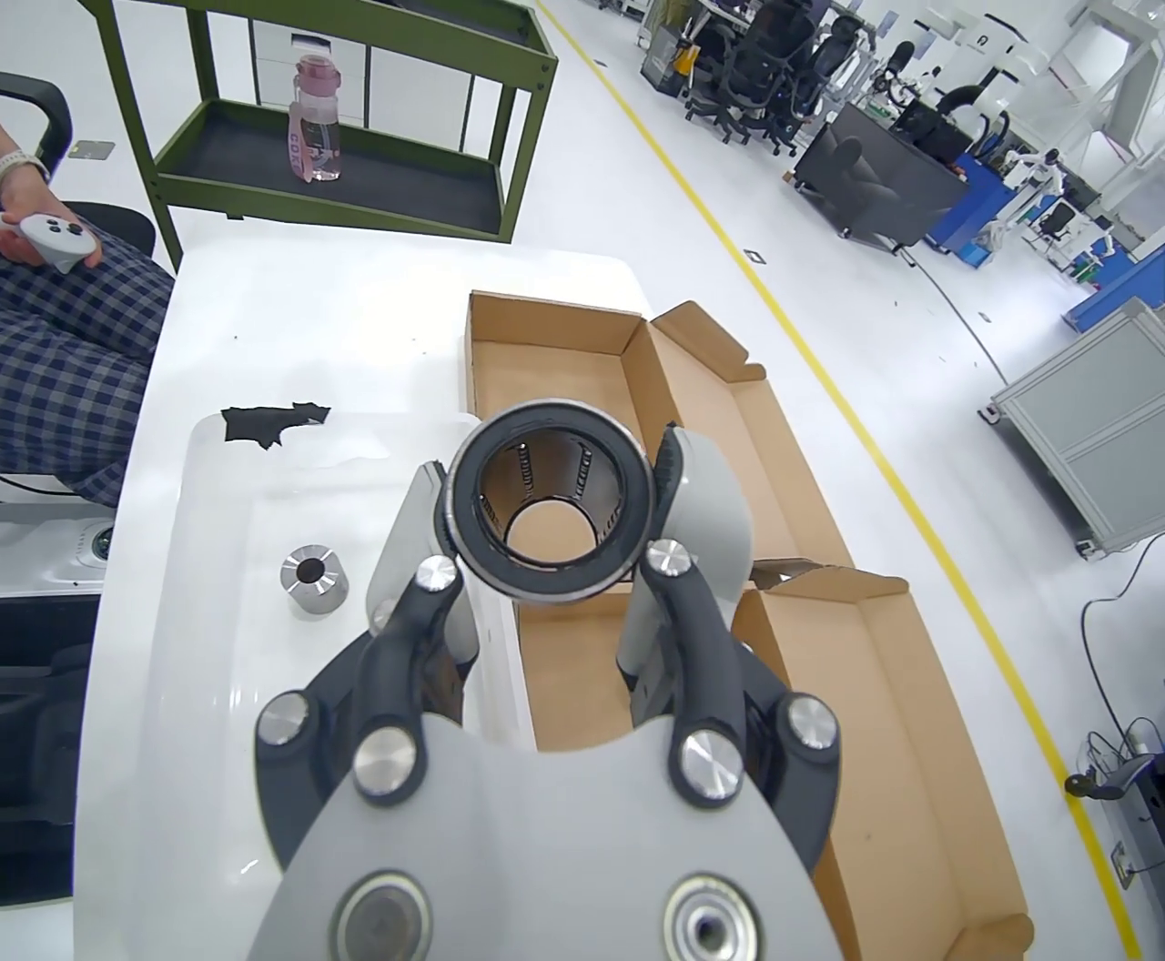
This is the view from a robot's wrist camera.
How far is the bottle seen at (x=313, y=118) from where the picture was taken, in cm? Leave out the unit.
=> 81.4
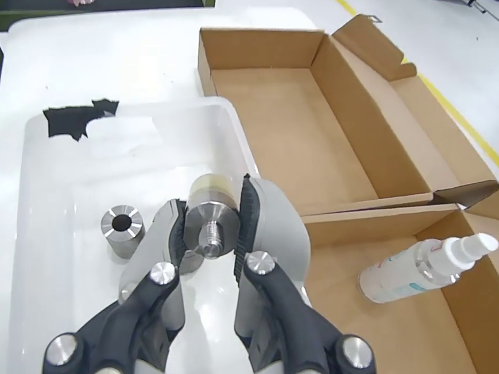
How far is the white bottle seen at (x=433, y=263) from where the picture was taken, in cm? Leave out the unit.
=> 20.9
